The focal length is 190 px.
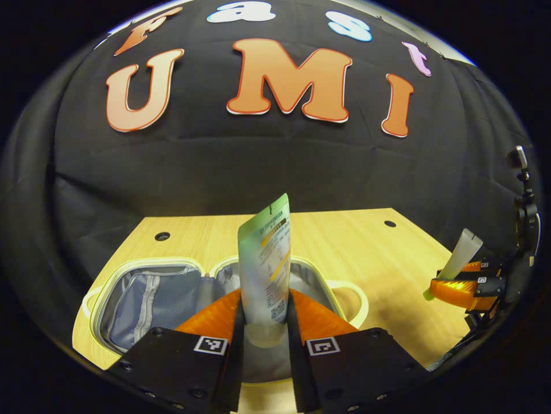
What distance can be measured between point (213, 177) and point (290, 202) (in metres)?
0.28

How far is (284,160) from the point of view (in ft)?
1.82

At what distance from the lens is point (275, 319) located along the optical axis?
0.10 m

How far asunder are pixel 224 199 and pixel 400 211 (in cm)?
81.1

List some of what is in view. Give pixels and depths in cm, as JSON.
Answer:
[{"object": "open suitcase", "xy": [153, 302], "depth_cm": 24.5}, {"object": "green tube", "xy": [265, 271], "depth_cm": 9.2}]

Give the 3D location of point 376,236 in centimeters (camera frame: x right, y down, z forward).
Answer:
(35.5, 11.4, 56.3)

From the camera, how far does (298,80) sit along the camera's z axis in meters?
0.41

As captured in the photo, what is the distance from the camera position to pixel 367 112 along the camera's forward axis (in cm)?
48.2

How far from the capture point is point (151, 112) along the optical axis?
385 millimetres

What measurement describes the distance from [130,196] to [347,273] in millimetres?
777

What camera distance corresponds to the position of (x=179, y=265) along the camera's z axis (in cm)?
32.3

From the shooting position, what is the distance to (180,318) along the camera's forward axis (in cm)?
22.4

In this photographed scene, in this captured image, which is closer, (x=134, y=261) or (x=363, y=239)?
(x=134, y=261)

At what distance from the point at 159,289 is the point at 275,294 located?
0.32 m

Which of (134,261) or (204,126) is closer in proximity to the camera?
(134,261)

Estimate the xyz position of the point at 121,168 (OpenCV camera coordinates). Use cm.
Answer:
(-54.0, -15.7, 46.0)

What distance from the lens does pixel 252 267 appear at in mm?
91

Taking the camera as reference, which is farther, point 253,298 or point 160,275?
point 160,275
